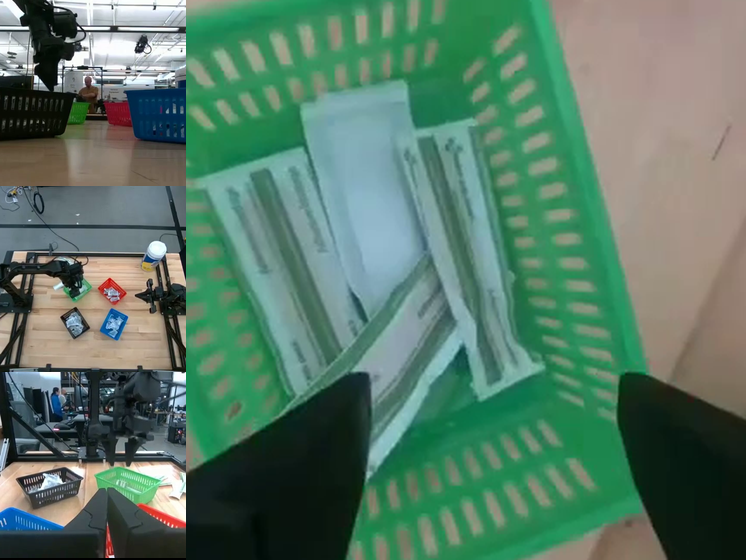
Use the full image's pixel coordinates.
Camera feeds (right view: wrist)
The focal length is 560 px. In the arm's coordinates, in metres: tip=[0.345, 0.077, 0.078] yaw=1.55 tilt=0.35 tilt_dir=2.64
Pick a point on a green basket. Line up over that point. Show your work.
Green basket: pixel (558, 213)
Going straight down, the gripper lands at: (444, 352)
Offset right in the image ≈ 0.028 m
Offset up in the image ≈ 0.042 m
Image right, in the arm's axes = (cos(yaw), sin(yaw)) = (cos(1.55), sin(1.55)) = (0.021, 1.000)
Image up, in the arm's axes = (-sin(yaw), cos(yaw)) = (-1.000, 0.021)
Move = offset right * image right + offset up * image up = 0.028 * (0.021, 1.000) + 0.042 * (-1.000, 0.021) = (-0.041, 0.029) m
Target = tip + move = (0.345, 0.077) + (-0.041, 0.029) = (0.304, 0.106) m
Distance to move = sqrt((-0.041)^2 + 0.029^2) = 0.050 m
Already lined up (within 0.02 m)? 0.050 >= 0.02, so no
